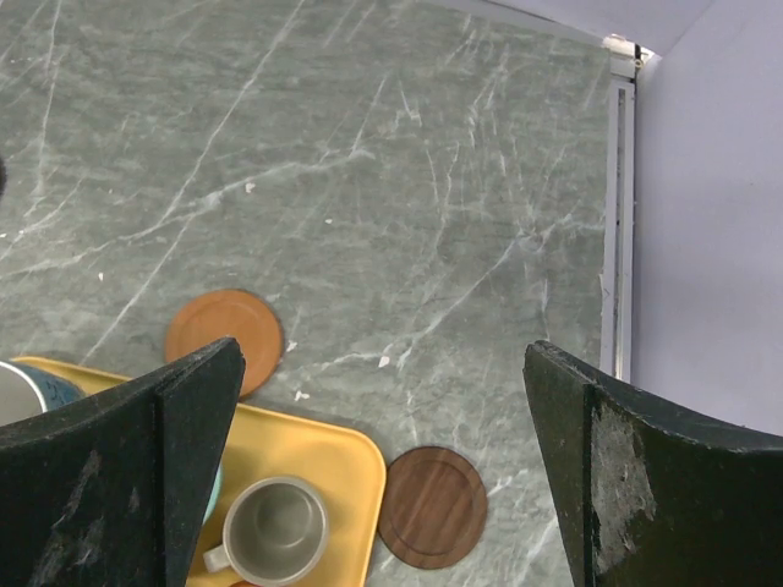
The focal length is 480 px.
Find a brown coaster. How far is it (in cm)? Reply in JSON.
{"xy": [433, 510], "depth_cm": 37.7}
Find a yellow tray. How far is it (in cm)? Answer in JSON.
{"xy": [270, 443], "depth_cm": 37.2}
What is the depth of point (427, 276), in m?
0.431
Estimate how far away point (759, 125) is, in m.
0.385
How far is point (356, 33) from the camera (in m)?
0.487
